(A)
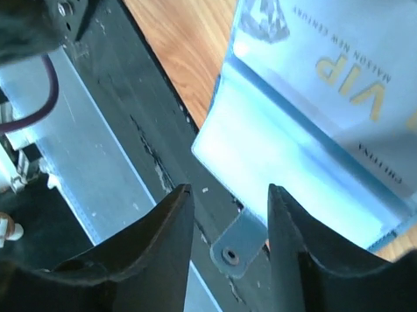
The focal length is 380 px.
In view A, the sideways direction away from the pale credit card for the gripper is left.
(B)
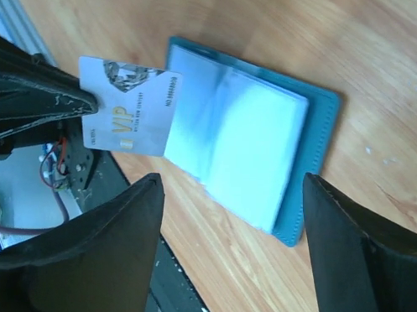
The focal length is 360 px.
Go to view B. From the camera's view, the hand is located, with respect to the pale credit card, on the right.
